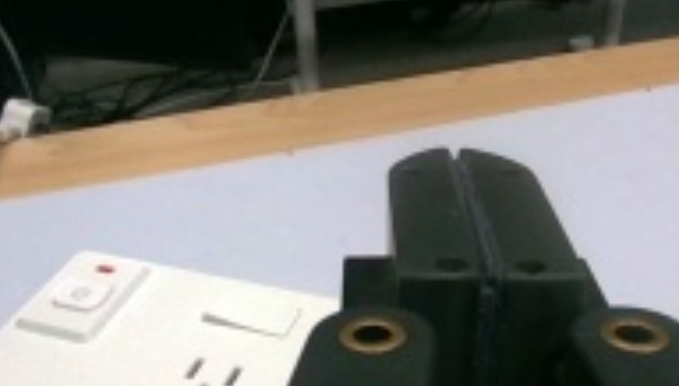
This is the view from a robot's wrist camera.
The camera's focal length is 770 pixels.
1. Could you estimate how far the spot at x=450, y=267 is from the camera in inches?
3.2 inches
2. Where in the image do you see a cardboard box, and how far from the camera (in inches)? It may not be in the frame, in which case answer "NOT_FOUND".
NOT_FOUND
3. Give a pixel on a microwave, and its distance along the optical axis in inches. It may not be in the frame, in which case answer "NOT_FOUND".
NOT_FOUND
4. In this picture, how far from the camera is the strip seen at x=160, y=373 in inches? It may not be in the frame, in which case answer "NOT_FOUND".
8.9 inches
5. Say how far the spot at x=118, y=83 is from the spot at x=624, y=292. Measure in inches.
75.7 inches
